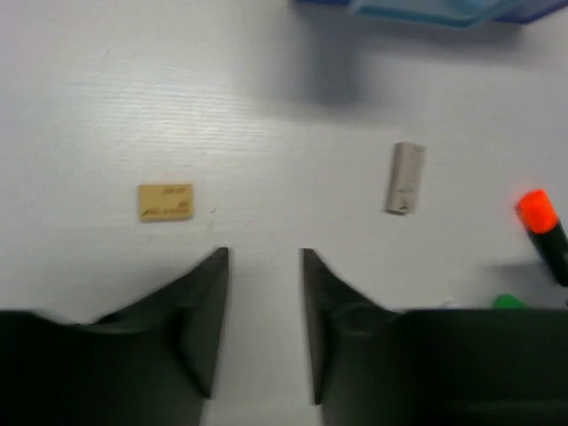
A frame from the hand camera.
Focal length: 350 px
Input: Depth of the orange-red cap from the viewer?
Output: roughly 31.3 cm
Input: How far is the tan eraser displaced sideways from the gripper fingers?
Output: left 6.5 cm
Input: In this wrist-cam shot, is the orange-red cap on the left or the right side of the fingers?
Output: right
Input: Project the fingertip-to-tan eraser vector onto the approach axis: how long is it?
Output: roughly 6.7 cm
